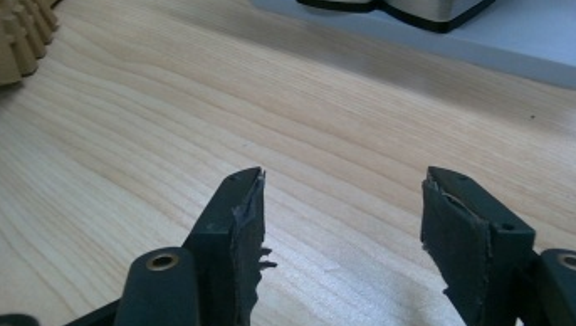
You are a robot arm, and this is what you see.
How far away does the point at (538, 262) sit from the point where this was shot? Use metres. 0.06m from the camera.
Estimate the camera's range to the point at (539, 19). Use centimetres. About 19cm.
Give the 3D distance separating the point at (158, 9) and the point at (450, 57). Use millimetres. Around 214mm, point to point.
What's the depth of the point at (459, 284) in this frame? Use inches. Close to 3in.
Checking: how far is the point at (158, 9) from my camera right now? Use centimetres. Somewhere near 28cm.
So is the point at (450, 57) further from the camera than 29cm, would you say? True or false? False.
